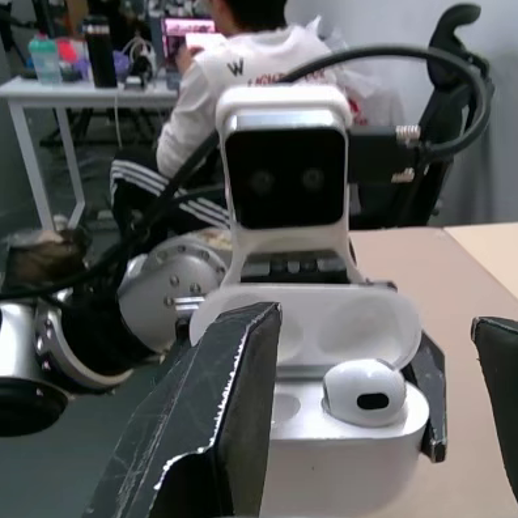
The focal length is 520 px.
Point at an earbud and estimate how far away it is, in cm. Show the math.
Location: (364, 390)
Endpoints: (325, 393), (404, 393)
Size in the image = 404 - 325 = 79 px
True size ≈ 1.9 cm
Distance from the camera = focal length · true size / size in the image = 520 · 1.9 / 79 = 12.5 cm
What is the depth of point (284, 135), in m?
0.162
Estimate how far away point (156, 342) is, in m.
0.287
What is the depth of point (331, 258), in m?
0.193
